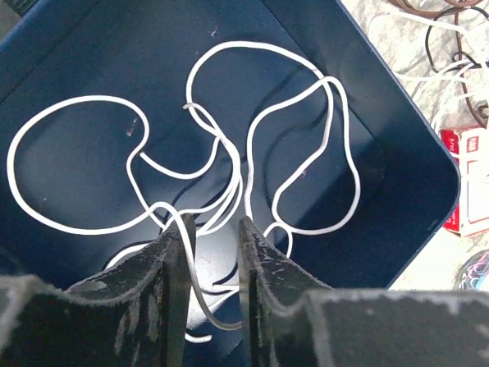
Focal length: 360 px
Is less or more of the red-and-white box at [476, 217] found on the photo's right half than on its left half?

more

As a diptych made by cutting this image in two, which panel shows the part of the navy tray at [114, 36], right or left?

left

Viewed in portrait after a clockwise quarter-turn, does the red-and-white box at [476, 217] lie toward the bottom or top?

bottom

